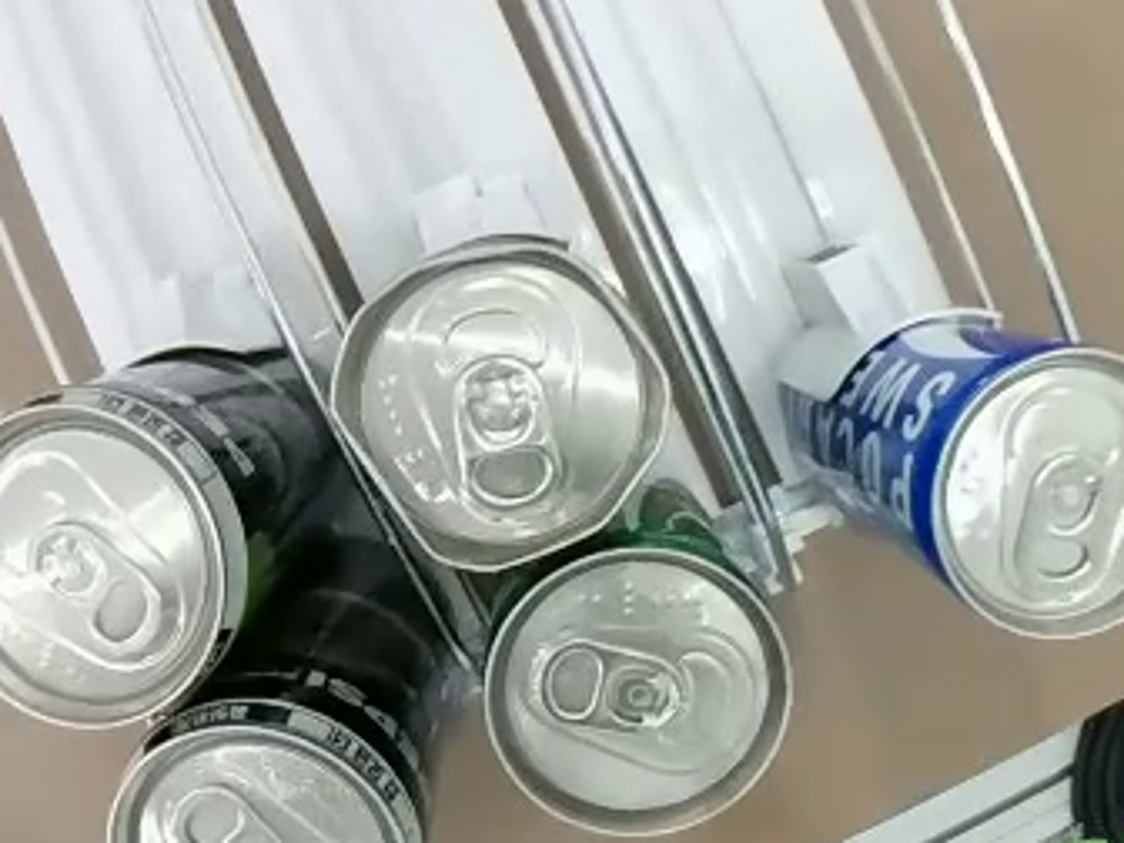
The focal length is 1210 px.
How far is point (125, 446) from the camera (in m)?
0.171
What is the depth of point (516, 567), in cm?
18.8
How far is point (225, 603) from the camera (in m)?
0.180
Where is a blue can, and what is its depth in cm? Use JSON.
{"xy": [1032, 476], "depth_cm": 20.2}
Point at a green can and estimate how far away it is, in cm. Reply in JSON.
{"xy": [640, 690], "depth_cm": 19.8}
